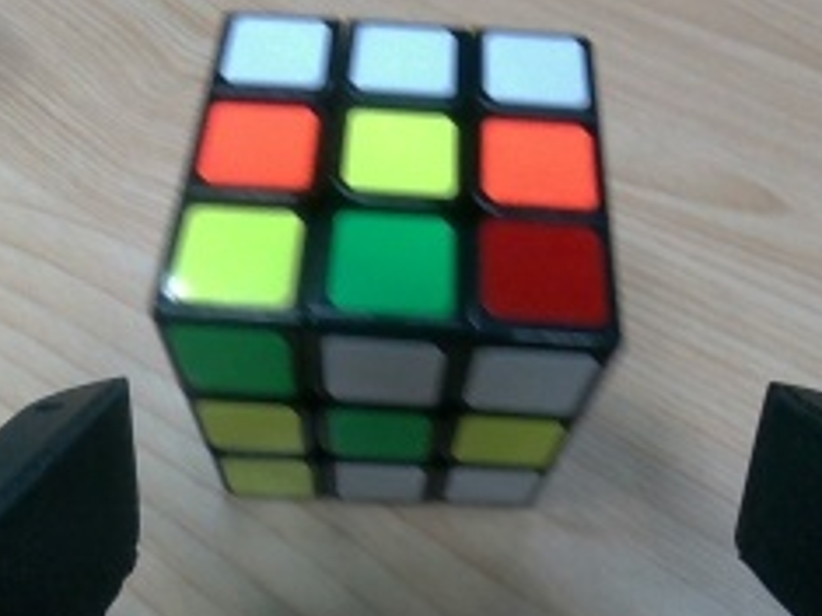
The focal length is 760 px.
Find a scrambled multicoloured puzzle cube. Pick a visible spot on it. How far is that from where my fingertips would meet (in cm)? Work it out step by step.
Where the fingertips would meet: pixel (422, 432), depth ≈ 11.2 cm
Scrambled multicoloured puzzle cube: pixel (393, 260), depth ≈ 9.2 cm
Forward = object depth − fingertip depth = 9.2 − 11.2 = -2.0 cm
Right of the fingertips ≈ -0.5 cm
Down from the fingertips ≈ -2.2 cm
Distance = √(forward² + right² + down²) = √((-2.0)² + (-0.5)² + (-2.2)²) = 3.0 cm
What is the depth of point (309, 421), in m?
0.109
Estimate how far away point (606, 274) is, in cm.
9.2
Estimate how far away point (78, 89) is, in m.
0.186
